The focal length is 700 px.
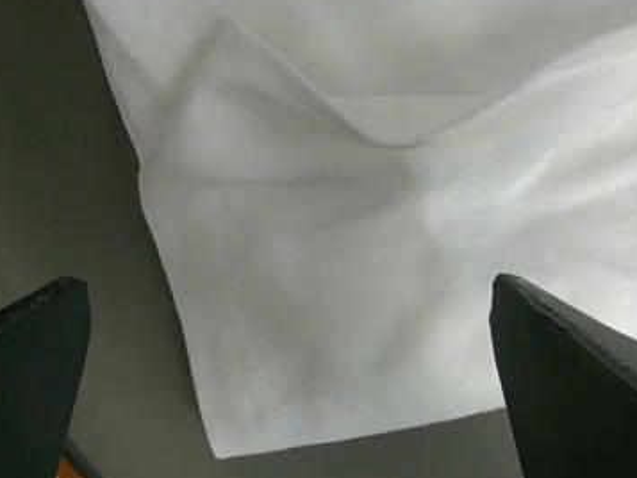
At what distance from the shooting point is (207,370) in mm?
213

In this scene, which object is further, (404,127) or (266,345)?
(266,345)

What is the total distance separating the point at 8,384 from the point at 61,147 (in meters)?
0.091

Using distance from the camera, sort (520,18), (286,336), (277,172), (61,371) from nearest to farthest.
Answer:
(61,371), (520,18), (277,172), (286,336)

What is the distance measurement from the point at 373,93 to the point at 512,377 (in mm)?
75

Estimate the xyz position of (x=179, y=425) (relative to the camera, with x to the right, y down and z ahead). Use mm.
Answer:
(-45, 60, 224)

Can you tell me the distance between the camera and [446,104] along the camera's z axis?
0.172 metres

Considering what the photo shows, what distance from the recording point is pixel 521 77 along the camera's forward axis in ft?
0.550

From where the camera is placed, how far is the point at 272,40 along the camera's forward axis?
166 millimetres

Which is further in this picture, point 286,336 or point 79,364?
point 286,336

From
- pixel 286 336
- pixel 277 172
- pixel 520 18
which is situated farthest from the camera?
pixel 286 336

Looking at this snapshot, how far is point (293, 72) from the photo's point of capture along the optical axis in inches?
6.68

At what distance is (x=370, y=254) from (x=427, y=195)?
23mm

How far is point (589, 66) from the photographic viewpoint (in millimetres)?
165

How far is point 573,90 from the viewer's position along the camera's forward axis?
16.8 cm

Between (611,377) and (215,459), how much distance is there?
16.2 cm

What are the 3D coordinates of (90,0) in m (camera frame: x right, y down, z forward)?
(-0.055, -0.058, 0.164)

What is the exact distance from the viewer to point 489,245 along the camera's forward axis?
18.8 centimetres

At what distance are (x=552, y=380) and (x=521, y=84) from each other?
80 mm

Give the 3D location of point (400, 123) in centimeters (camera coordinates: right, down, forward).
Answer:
(2.0, -2.9, 17.4)

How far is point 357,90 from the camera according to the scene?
171mm

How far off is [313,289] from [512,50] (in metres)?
0.082
